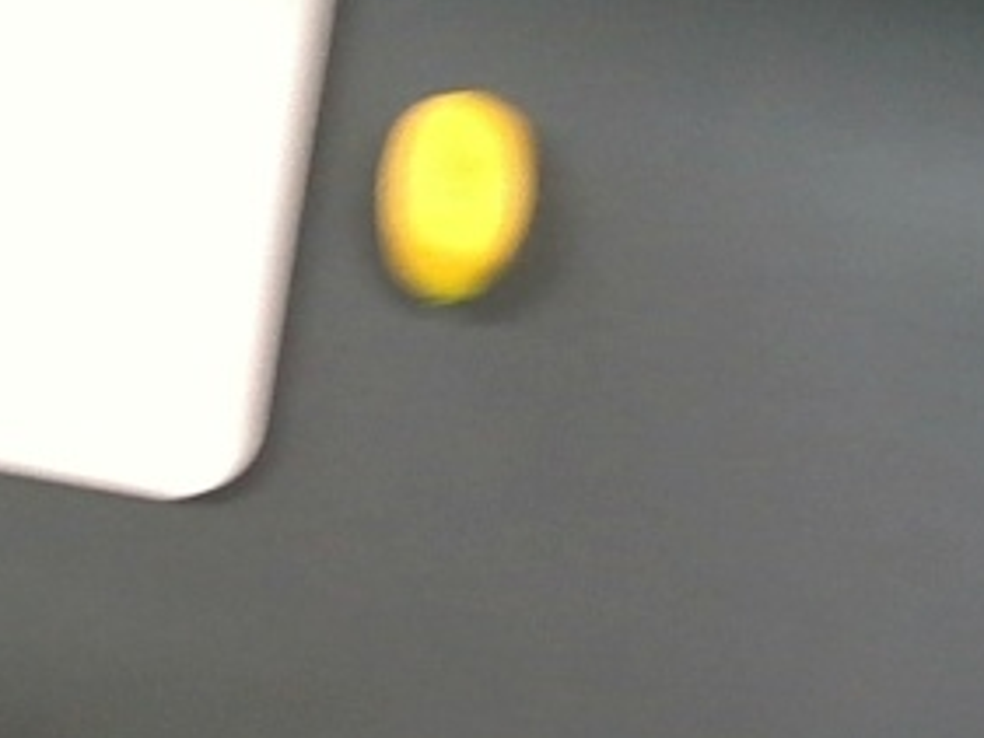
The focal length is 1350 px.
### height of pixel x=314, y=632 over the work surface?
0.0 cm

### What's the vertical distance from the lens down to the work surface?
59.7 cm

